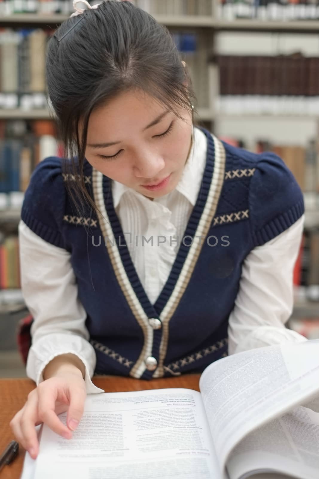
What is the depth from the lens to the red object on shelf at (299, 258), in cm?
200.2
